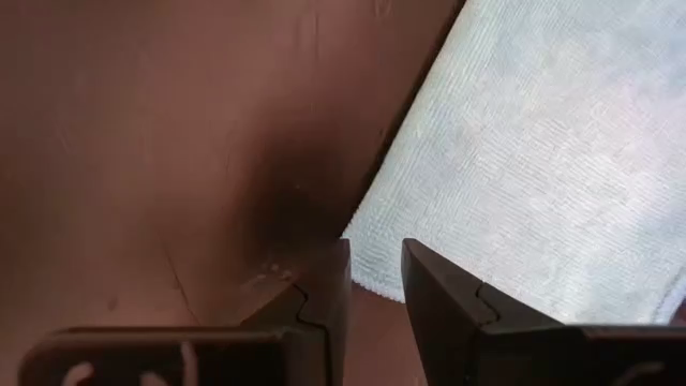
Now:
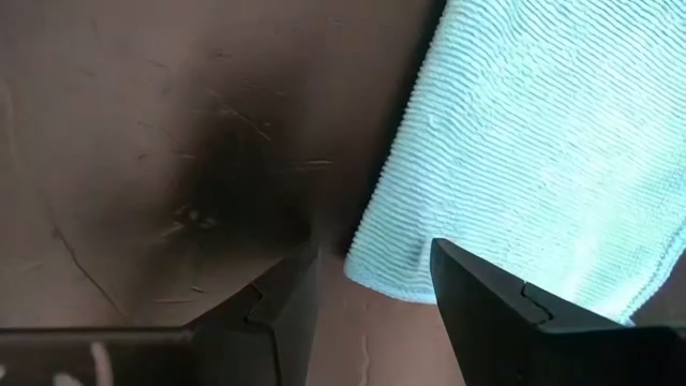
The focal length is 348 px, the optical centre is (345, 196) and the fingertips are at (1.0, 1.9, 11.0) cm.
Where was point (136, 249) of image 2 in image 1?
[229, 294]
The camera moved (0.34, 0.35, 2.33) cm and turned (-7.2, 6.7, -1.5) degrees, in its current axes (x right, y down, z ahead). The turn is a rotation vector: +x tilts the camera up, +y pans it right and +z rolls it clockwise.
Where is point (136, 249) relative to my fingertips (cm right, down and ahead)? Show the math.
In image 1: (229, 294)
Lens distortion: small
With the camera's turn undone = (229, 294) rotated by (7.2, -6.7, 1.5) degrees = (184, 248)
Parallax in x = 184 - 136 = 48 px
Pixels from centre = 184 - 345 = -161 px
Depth = (focal length · move right - pixels from centre · move ahead) / parallax = (348 · 0.34 - (-161) · 2.33) / 48 = (118.32 - (-375.13)) / 48 = 493.45 / 48 = 10.3 cm
Right of the camera = (x - centre x) · depth / focal length = (136 - 345) · 10.3 / 348 = -6.2 cm
Down from the camera = (y - centre y) · depth / focal length = (249 - 196) · 10.3 / 348 = 1.6 cm
From the fingertips = (right, down, depth) - fingertips = (-6.2, 1.6, 10.3) - (1.0, 1.9, 11.0) = (-7.2, -0.3, -0.7) cm
Would closing now pinch that exact spot? no
